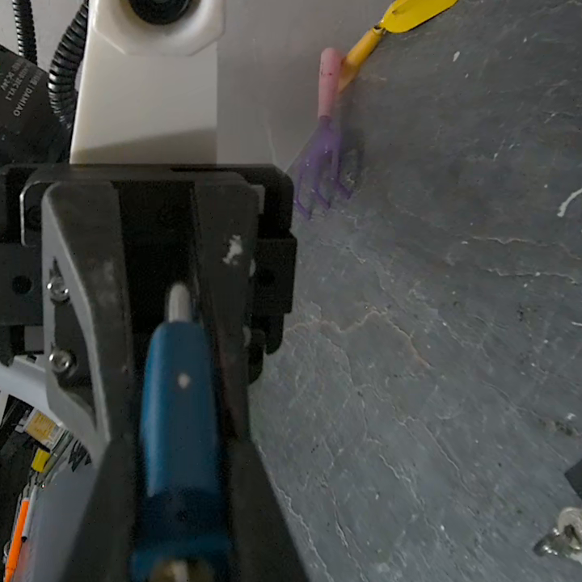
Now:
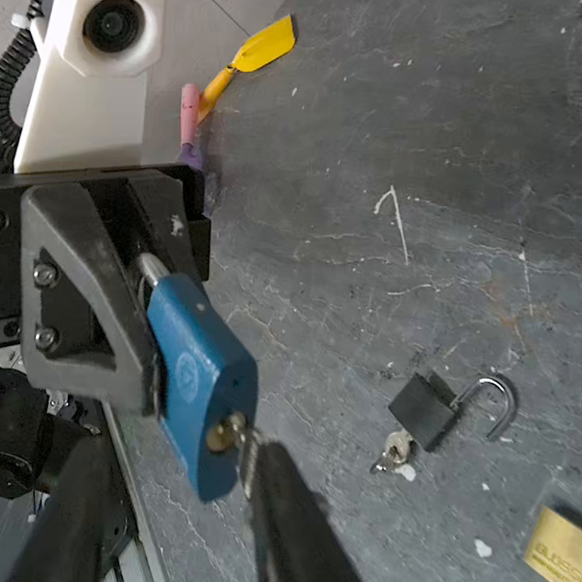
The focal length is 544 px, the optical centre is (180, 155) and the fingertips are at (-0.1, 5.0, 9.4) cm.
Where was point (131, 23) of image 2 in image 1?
out of view
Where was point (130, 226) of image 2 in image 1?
[188, 241]
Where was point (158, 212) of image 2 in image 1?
[215, 229]
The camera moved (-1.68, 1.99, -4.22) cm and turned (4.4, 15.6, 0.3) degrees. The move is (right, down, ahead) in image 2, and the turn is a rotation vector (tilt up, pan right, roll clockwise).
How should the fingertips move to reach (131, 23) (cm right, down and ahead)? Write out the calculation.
Match in image 1: out of view, so can't triangulate
Estimated depth ~ 18.1 cm
Right of the camera ~ -1.6 cm
Down from the camera ~ -4.1 cm
Offset = (right, down, depth) - fingertips = (-1.6, -4.1, 18.1) - (-0.1, 5.0, 9.4) = (-1.5, -9.1, 8.7) cm
Would the fingertips close on that exact spot? no
